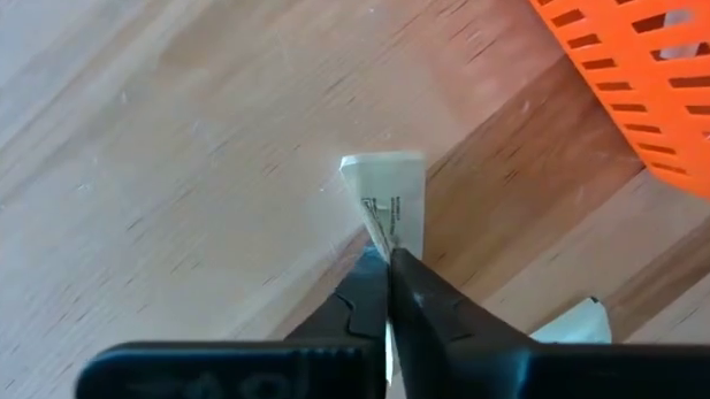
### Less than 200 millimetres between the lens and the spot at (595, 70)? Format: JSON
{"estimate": true}

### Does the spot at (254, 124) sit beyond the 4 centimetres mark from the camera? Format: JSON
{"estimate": true}

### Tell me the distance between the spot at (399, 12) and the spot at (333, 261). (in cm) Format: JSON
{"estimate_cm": 6.6}

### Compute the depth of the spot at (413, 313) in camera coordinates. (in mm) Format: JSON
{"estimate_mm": 75}

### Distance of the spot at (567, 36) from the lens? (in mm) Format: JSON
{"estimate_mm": 92}

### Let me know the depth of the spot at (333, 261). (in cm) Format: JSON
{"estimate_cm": 10.2}

